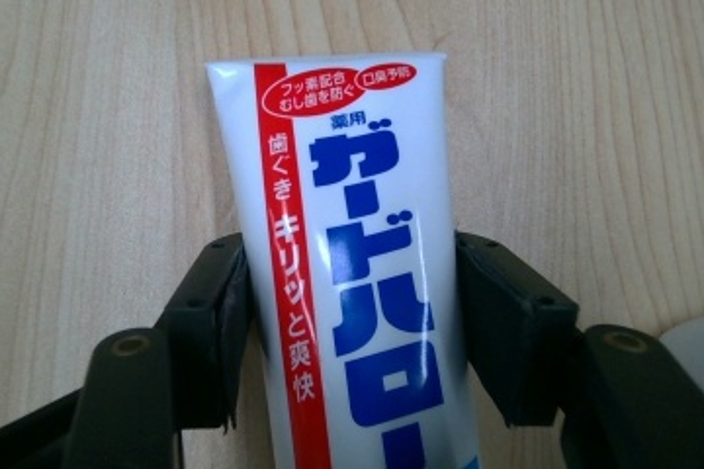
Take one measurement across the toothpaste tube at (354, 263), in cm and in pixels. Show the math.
Real size ≈ 3.8 cm
Edges: (253, 273), (454, 255)
Apparent size = √((454 − 253)² + (273 − 255)²) = 202 px
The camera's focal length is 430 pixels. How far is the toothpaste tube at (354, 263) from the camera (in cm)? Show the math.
Depth = focal length × real size / apparent size = 430 × 3.8 / 202 = 8.1 cm
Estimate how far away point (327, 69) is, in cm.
7.8
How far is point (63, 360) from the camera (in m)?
0.104
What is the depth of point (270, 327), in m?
0.078
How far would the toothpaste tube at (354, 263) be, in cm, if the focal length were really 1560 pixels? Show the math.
Depth = focal length × real size / apparent size = 1560 × 3.8 / 202 = 29.3 cm
